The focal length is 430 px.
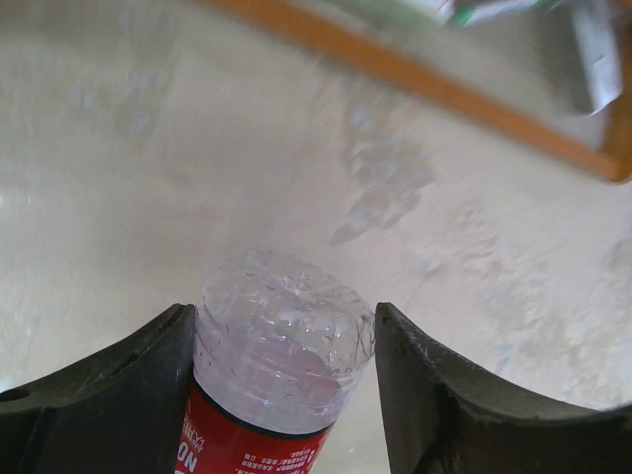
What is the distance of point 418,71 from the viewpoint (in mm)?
319

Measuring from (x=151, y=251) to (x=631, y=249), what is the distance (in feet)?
1.861

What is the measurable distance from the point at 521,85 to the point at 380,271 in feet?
0.731

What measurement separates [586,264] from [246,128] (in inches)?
16.77

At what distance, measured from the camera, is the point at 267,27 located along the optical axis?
0.937 ft

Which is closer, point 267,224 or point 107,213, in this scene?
point 107,213

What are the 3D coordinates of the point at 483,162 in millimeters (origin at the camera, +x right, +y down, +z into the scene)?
(153, -68, 396)

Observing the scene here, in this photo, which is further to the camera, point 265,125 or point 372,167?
point 372,167

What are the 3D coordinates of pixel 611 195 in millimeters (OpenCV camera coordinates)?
(344, -48, 504)

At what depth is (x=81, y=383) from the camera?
77 millimetres

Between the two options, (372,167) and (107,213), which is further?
(372,167)

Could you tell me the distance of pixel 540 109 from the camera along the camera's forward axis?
42.0 cm

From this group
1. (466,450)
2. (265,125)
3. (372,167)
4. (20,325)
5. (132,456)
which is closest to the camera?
(466,450)

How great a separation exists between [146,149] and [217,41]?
8.2cm

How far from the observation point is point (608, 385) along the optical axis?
1.811ft

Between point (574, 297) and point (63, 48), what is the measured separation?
0.534 metres

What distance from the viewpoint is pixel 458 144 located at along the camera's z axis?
1.245 feet

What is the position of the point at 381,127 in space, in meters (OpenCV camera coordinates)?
(0.051, -0.086, 0.339)

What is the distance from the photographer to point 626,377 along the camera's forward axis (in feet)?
1.878

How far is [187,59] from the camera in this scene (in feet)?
0.867

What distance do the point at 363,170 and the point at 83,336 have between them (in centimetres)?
22.4

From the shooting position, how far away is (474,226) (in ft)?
1.314

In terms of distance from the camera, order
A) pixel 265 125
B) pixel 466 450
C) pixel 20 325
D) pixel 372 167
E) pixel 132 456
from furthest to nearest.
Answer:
pixel 372 167
pixel 265 125
pixel 20 325
pixel 132 456
pixel 466 450
